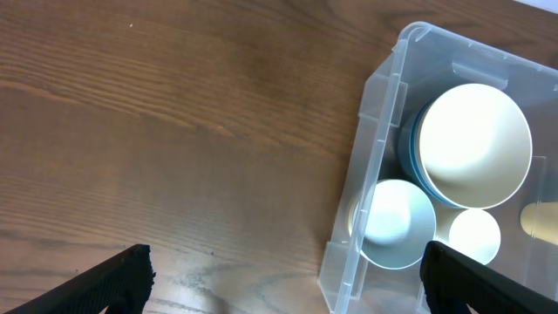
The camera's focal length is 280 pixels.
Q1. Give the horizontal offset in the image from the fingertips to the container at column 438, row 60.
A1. 22.0 cm right

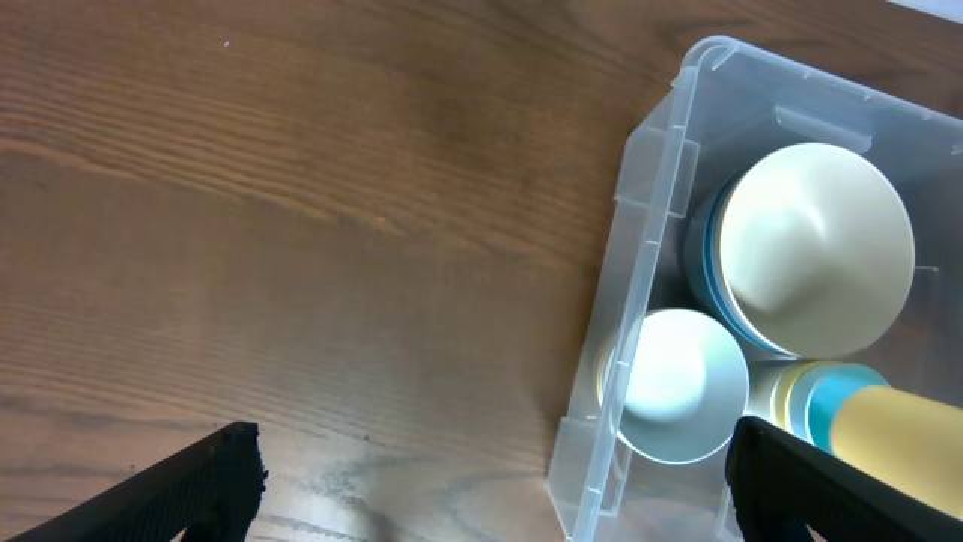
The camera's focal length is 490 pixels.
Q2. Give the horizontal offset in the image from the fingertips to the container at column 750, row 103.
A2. 21.4 cm right

